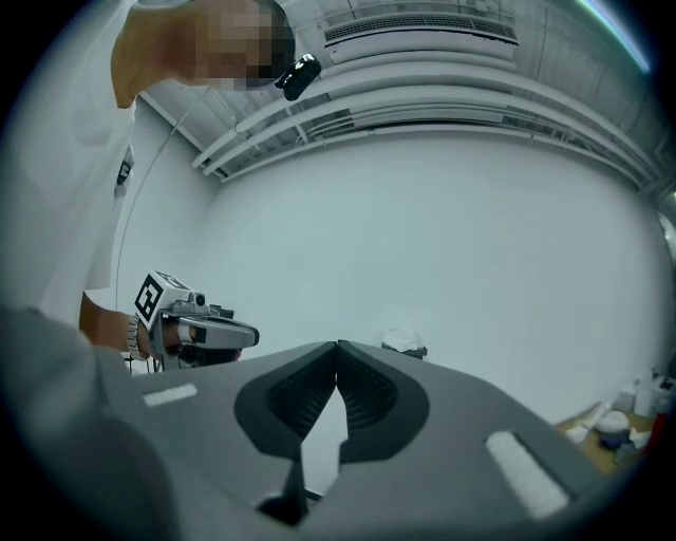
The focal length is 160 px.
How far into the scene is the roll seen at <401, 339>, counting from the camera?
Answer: I'd say 21.9 inches.
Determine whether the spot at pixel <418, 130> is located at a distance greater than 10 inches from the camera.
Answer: yes
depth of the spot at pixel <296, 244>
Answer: 39.2 inches, roughly.
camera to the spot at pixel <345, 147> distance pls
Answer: The camera is 46.6 inches from the spot at pixel <345, 147>.
